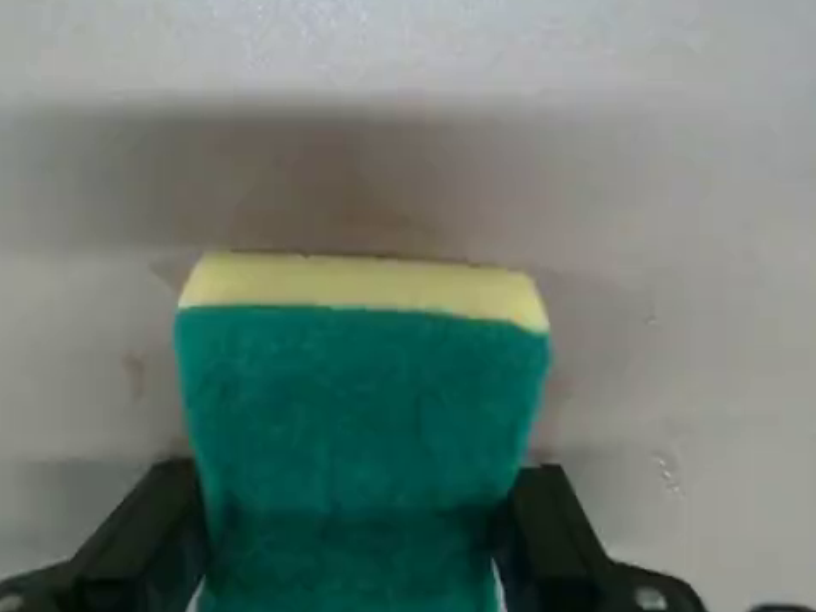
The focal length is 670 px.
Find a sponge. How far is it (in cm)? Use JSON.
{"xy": [360, 391], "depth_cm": 11.9}
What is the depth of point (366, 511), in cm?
12.6
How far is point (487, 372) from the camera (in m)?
0.119
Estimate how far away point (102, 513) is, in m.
0.157
